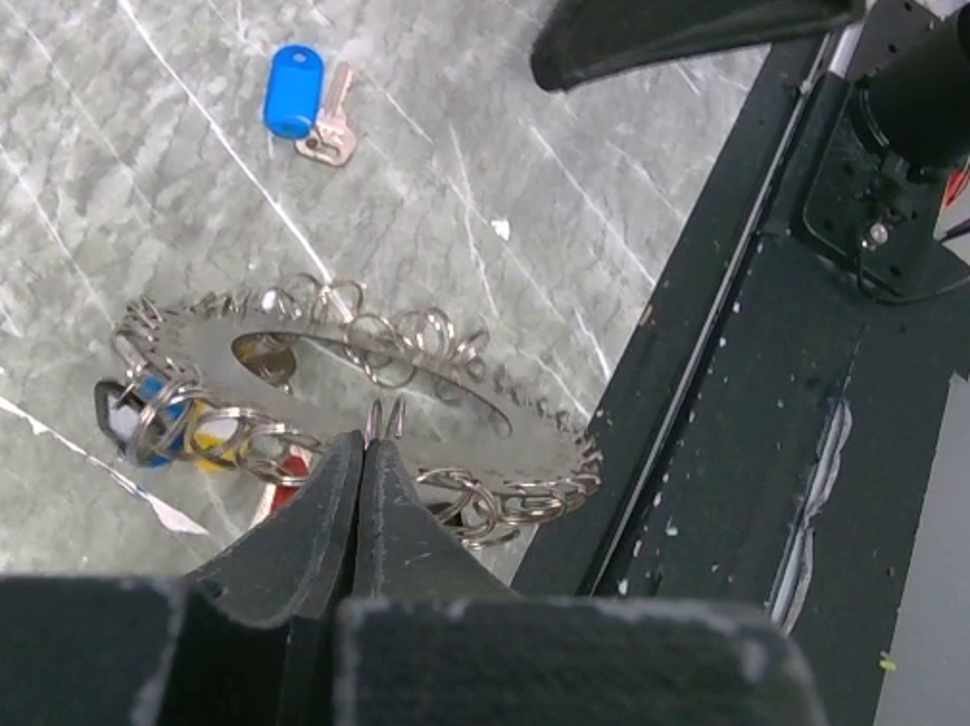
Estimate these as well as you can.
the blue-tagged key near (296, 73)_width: 0.022 m
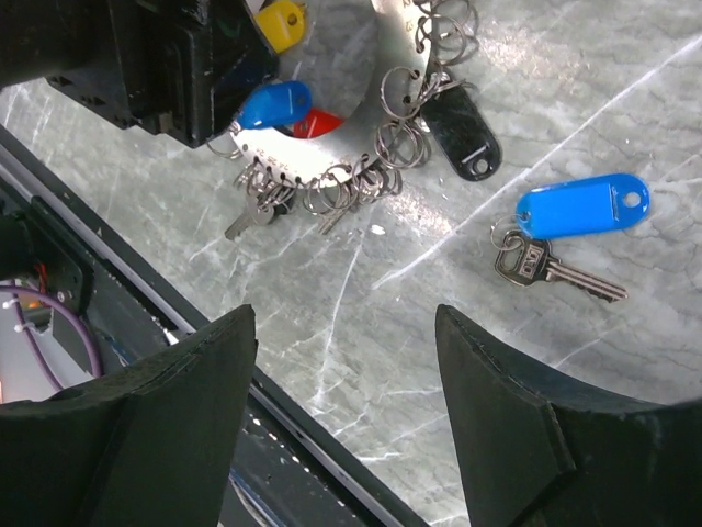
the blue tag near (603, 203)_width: 0.022 m
